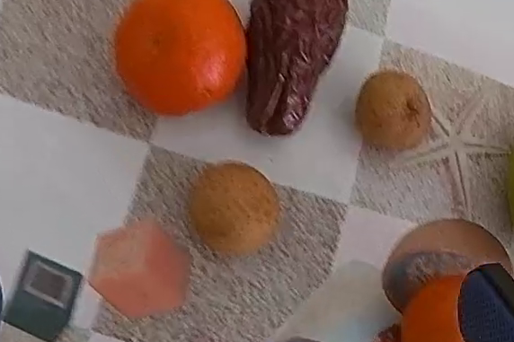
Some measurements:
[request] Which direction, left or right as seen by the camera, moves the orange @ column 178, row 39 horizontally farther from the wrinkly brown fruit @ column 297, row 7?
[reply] left
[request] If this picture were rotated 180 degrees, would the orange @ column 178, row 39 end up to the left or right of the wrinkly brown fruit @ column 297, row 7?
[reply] right
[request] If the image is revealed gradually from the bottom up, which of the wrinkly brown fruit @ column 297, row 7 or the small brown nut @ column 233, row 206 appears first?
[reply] the small brown nut
